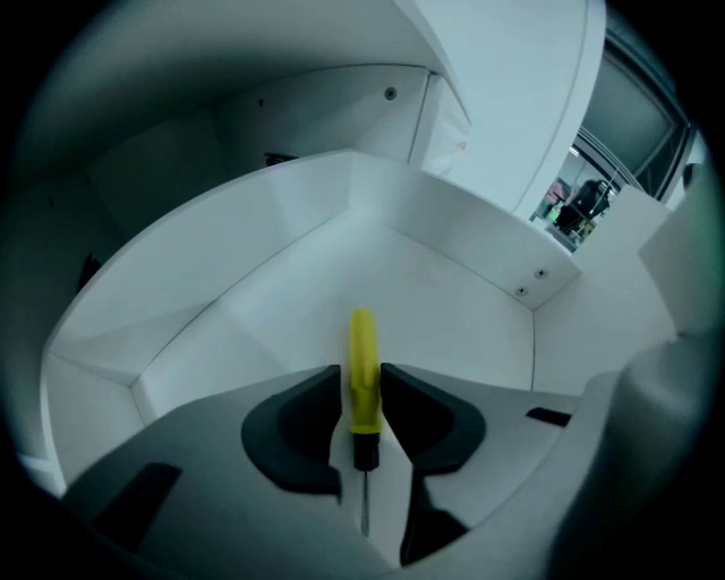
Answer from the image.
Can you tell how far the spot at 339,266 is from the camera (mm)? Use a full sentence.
Along the camera's viewing axis, the spot at 339,266 is 168 millimetres out.

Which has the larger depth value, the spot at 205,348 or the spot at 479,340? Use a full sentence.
Between the spot at 205,348 and the spot at 479,340, the object deeper in the scene is the spot at 479,340.

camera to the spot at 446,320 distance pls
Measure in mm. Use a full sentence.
The spot at 446,320 is at a depth of 145 millimetres.

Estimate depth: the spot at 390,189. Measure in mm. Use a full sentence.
The camera's distance to the spot at 390,189 comes out to 190 millimetres.

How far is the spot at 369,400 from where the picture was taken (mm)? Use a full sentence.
From the viewpoint of this photo, the spot at 369,400 is 94 millimetres away.

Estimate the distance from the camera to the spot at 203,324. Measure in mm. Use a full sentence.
In camera coordinates, the spot at 203,324 has a depth of 114 millimetres.

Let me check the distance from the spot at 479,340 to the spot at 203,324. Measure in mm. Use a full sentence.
The spot at 479,340 and the spot at 203,324 are 246 millimetres apart.

